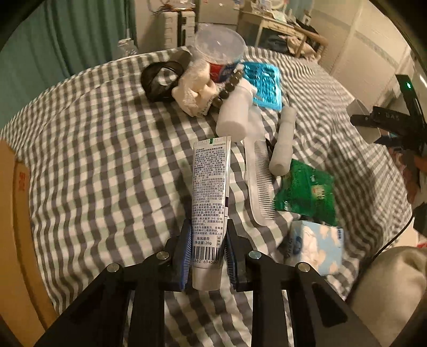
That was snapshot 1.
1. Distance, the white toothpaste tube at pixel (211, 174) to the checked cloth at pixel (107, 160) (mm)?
It comes to 116 mm.
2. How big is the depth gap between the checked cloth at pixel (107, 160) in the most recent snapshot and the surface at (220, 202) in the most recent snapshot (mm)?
The checked cloth at pixel (107, 160) in the most recent snapshot sits 42 mm further back.
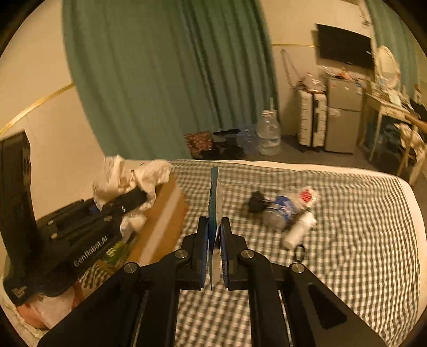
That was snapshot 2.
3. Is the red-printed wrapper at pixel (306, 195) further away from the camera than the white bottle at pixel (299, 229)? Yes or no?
yes
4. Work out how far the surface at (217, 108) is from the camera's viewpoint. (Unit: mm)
2030 mm.
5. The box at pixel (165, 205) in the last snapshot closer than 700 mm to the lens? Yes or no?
yes
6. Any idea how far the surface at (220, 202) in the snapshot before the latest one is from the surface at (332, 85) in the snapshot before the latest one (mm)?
The distance is about 479 mm.
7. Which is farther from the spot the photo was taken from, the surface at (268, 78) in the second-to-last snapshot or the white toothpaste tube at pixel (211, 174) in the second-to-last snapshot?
I'd go with the surface at (268, 78) in the second-to-last snapshot.
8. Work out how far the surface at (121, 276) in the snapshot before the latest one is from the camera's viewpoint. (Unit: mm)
I'd estimate 61 mm.
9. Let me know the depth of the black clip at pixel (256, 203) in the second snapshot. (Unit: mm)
Approximately 382 mm.
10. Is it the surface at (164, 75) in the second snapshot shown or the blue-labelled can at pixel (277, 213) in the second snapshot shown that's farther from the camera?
It would be the surface at (164, 75) in the second snapshot shown.
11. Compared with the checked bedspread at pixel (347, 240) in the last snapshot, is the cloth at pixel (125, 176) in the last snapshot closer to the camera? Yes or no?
yes
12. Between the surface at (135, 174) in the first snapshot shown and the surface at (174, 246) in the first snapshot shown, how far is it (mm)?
My estimate is 87 mm.
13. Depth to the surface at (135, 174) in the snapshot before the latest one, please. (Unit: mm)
146 mm.
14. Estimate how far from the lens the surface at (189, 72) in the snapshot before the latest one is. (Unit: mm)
135 mm from the camera.
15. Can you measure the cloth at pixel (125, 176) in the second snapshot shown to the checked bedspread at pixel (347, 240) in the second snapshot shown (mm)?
I'd say 442 mm.
